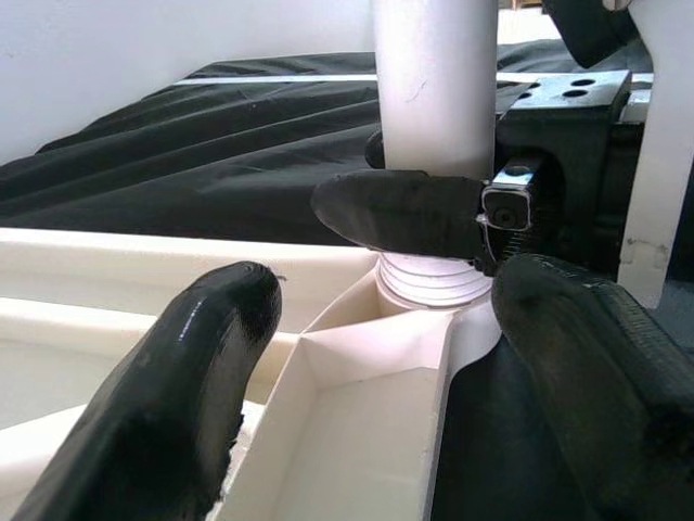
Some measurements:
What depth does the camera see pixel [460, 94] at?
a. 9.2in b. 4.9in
b
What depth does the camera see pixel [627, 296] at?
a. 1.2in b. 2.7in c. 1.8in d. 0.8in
b
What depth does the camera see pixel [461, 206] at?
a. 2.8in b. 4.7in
b
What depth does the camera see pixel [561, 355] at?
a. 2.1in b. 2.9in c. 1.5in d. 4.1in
b
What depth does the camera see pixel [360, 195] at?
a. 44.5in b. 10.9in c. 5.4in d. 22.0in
c
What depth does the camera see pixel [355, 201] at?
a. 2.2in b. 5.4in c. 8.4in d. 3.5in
b
